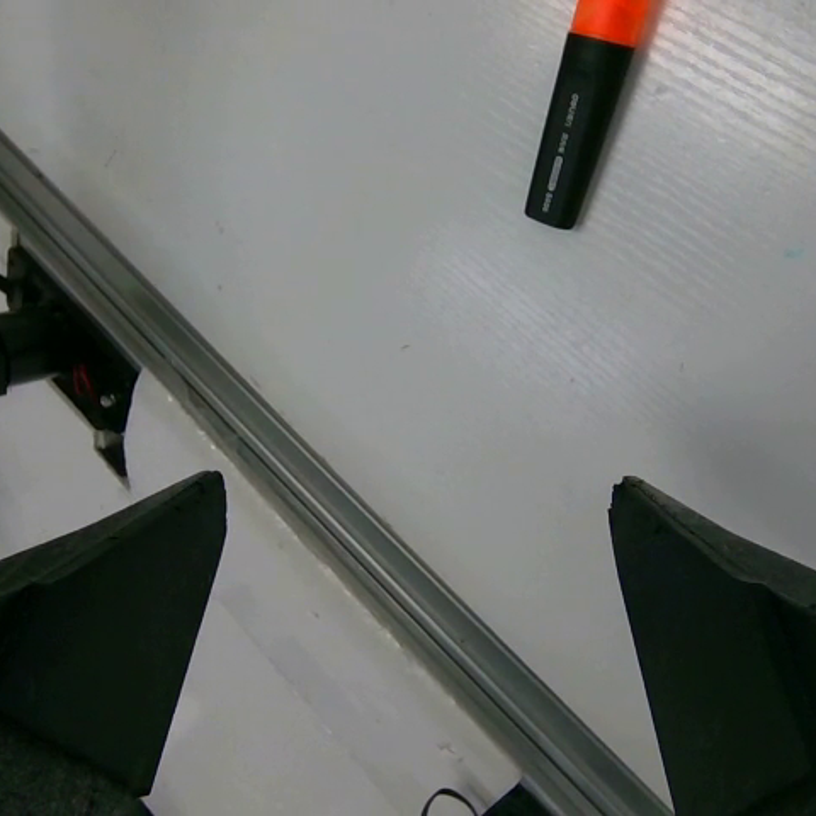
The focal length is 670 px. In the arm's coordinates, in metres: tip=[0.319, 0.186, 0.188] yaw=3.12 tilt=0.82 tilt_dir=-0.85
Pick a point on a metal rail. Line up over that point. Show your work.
Metal rail: at (575, 774)
Where the gripper would land: (667, 352)
Gap right in the image ≈ -0.030 m
Gap up in the image ≈ -0.257 m
Image right, in the arm's axes = (cos(yaw), sin(yaw)) = (cos(3.12), sin(3.12)) = (-1.000, 0.022)
Image up, in the arm's axes = (-sin(yaw), cos(yaw)) = (-0.022, -1.000)
Move = gap right · image right + gap up · image up = -0.030 · (-1.000, 0.022) + (-0.257) · (-0.022, -1.000) = (0.036, 0.256) m
New position = tip + move = (0.319, 0.186) + (0.036, 0.256) = (0.355, 0.442) m
Distance to move = √(0.036² + 0.256²) = 0.259 m
Lined up before moving (within 0.02 m)? 0.259 ≥ 0.02, so no
